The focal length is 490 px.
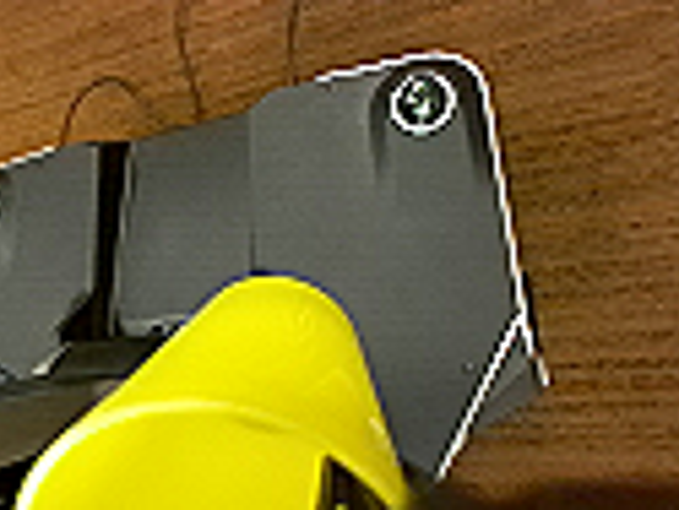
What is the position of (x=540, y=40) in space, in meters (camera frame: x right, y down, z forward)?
(0.216, -0.233, 0.552)

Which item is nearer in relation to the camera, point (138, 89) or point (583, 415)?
point (583, 415)

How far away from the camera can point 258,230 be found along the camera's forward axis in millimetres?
473

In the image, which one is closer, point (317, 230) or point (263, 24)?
point (317, 230)

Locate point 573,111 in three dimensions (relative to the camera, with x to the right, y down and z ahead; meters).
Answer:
(0.246, -0.153, 0.543)

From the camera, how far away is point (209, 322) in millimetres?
148

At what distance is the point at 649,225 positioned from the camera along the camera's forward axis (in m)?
0.547

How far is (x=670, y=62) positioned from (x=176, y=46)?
2.130ft

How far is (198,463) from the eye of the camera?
0.119 metres

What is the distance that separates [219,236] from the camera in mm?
524

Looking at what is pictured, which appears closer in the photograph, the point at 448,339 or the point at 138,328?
the point at 448,339

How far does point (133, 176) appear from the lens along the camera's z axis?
0.584m

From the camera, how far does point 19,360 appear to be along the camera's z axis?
20.84 inches

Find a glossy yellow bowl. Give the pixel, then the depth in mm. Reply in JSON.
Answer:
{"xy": [241, 398], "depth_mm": 97}

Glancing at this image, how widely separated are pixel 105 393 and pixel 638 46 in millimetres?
624

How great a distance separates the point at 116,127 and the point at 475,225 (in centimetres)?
58.2

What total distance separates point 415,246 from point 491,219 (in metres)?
0.066

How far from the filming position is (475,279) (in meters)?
0.415
